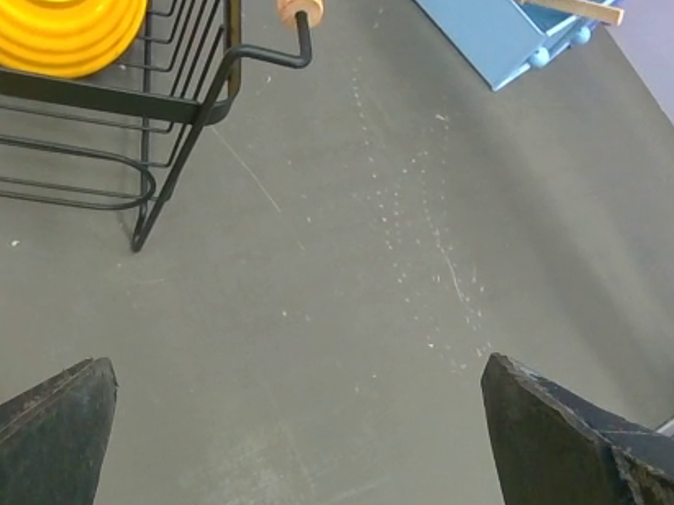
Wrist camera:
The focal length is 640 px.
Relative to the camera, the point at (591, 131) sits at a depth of 67.1 cm.
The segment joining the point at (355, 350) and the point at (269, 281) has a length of 7.3 cm.
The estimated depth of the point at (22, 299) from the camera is 34.5 cm.
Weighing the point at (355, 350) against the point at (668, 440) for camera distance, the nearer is the point at (668, 440).
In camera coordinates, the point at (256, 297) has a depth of 41.3 cm.
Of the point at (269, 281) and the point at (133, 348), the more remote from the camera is the point at (269, 281).
